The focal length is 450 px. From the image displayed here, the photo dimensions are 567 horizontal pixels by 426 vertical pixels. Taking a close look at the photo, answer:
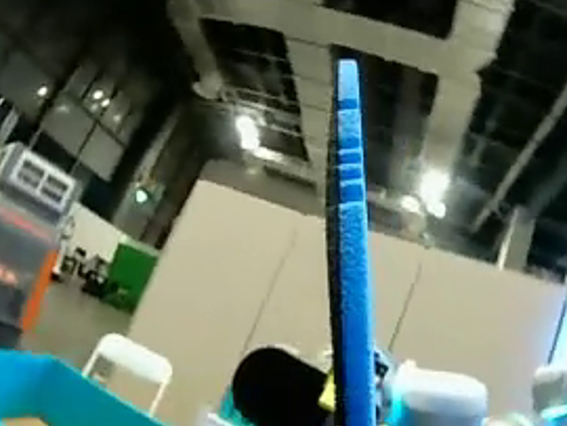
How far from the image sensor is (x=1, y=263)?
104.96 inches

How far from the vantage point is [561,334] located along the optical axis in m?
1.774

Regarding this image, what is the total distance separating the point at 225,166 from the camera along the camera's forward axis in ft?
32.852

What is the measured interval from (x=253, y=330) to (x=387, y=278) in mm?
831

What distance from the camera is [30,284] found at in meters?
2.855

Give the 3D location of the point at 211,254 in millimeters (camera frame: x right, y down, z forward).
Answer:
(-464, 259, 2798)

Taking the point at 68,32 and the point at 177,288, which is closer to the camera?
the point at 177,288

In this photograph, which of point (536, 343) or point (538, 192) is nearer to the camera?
point (536, 343)

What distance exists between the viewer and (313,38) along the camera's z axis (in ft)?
22.760

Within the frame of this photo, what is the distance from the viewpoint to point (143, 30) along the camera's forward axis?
8747 mm

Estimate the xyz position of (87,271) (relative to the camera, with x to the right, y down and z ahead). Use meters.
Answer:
(-4.203, 1.124, 8.728)

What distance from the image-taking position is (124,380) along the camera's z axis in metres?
2.553

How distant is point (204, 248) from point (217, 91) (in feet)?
22.477

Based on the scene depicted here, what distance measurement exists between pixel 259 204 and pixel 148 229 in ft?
24.187

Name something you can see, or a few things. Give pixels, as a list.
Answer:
- insole [345,271]

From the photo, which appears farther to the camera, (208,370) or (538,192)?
(538,192)

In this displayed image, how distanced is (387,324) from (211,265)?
1.165 meters

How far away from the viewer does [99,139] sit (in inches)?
343.46
